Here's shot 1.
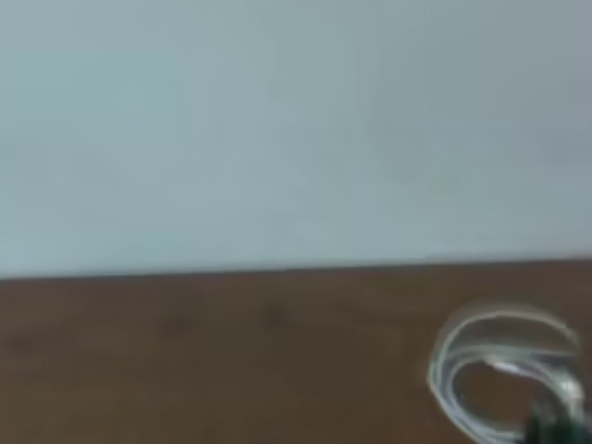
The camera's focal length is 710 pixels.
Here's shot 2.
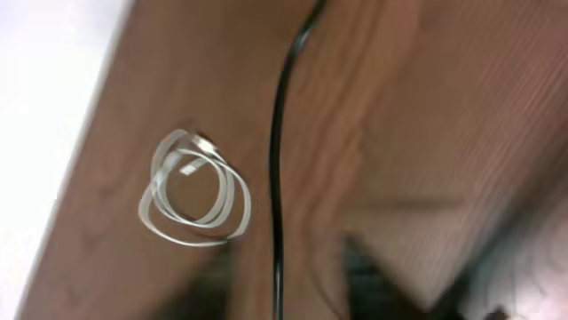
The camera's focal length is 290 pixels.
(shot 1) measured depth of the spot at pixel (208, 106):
25in.
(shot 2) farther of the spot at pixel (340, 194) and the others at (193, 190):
The others at (193, 190).
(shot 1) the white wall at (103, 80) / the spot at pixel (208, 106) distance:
4in.
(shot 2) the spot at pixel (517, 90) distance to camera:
9in.
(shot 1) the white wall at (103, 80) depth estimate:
24in.
